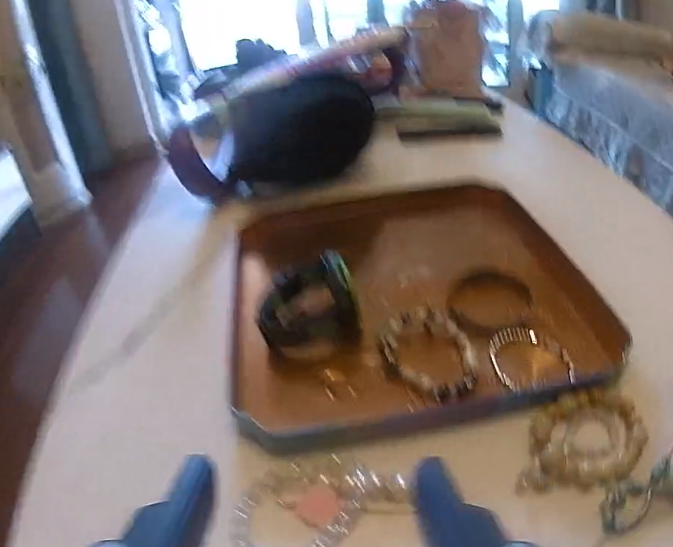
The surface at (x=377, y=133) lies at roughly 627 millimeters from the camera.
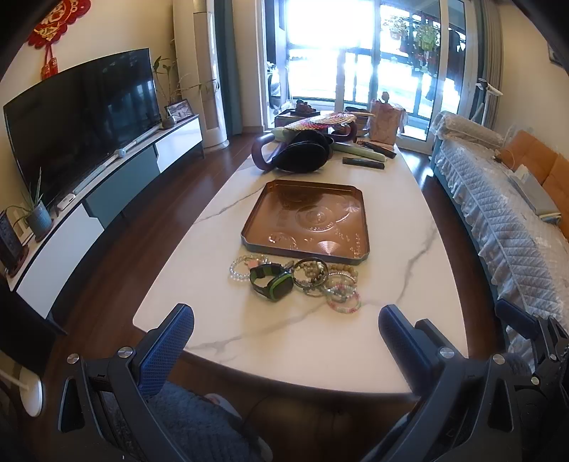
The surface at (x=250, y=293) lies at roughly 352 millimeters from the camera.
